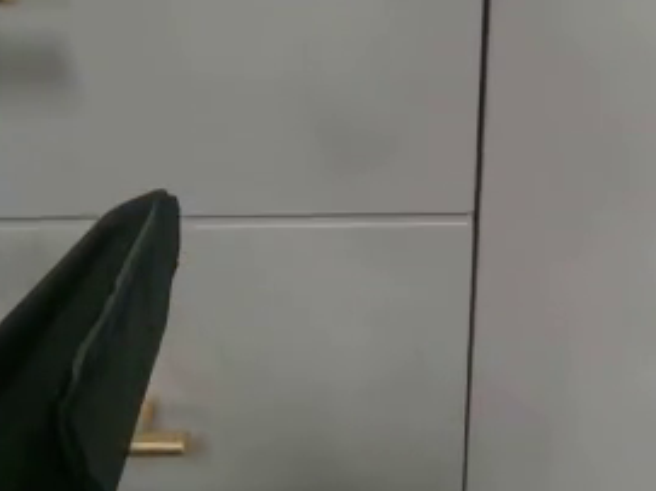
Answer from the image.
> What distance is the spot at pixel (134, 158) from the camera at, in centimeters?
31.3 cm
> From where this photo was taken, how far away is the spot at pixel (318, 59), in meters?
0.277 m
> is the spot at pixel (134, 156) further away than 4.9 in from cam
yes
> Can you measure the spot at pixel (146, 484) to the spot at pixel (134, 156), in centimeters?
26.4 cm
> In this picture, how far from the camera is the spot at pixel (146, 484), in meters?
0.500 m
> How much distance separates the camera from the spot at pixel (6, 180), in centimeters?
32.3 cm
